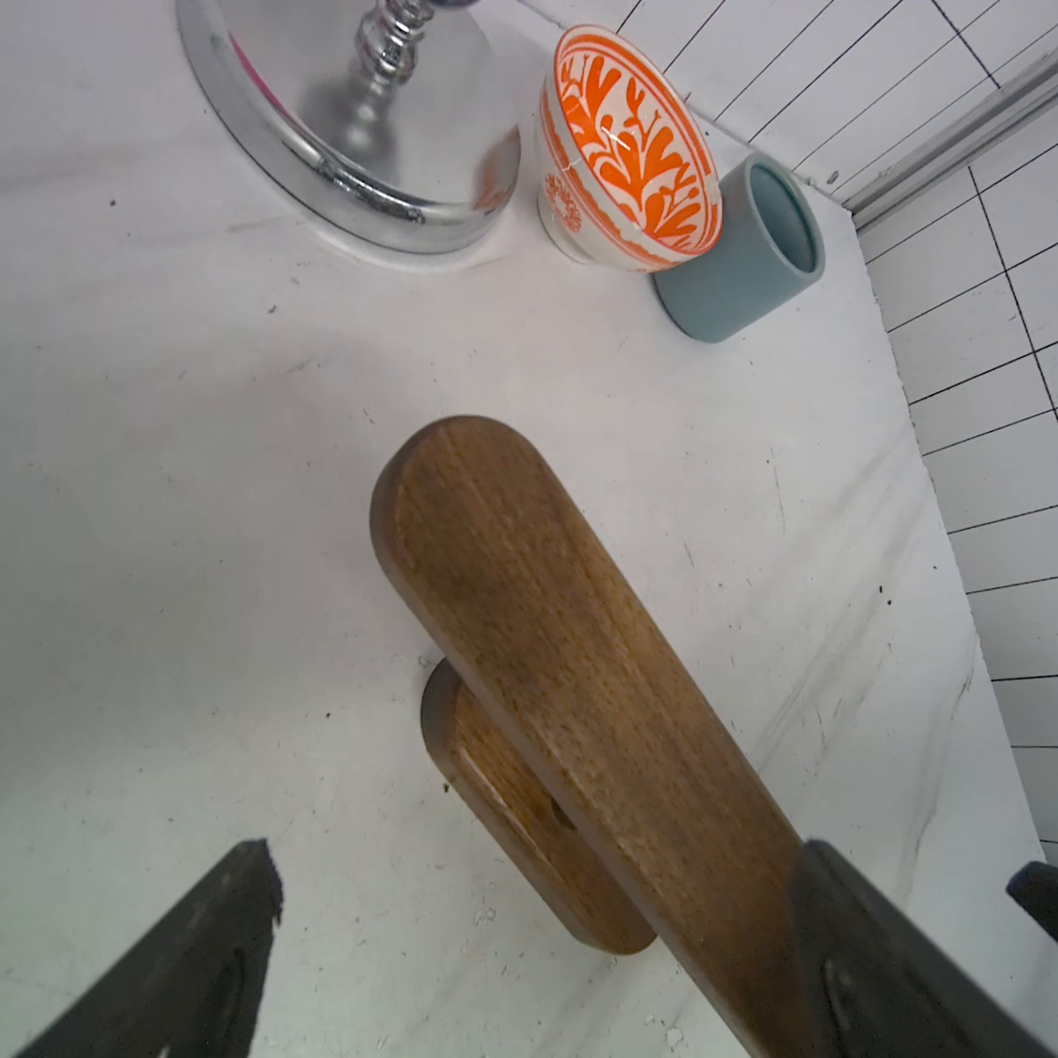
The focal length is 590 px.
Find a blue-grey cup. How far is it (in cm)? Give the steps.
Position in the image: (763, 262)
Edges: (662, 302), (806, 202)
Span in pixels = sqrt((806 - 662)^2 + (302 - 202)^2) = 175 px
True span: about 10.1 cm
Depth = focal length * true span / span in pixels = 590 * 10.1 / 175 = 34.1 cm
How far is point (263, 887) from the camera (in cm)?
9.2
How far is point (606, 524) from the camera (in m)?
0.29
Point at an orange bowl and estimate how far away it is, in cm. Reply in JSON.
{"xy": [610, 90], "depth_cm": 31.3}
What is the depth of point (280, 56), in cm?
21.8
